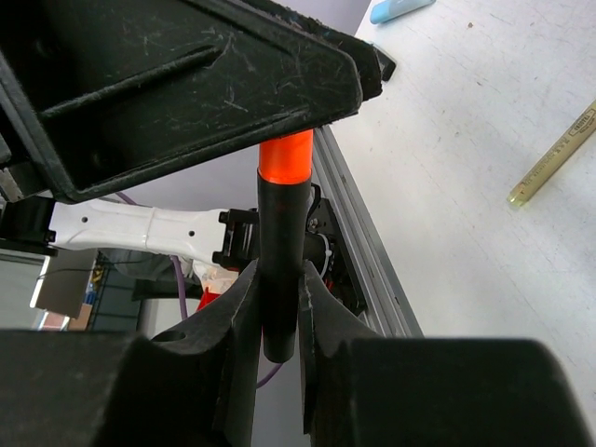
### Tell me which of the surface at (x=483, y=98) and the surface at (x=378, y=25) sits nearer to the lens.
the surface at (x=483, y=98)

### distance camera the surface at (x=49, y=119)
9.2 cm

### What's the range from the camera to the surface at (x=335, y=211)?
51.6 cm

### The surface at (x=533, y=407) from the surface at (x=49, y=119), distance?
11.2 cm

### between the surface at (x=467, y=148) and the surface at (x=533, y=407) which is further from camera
the surface at (x=467, y=148)

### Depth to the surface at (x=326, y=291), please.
10.9 cm

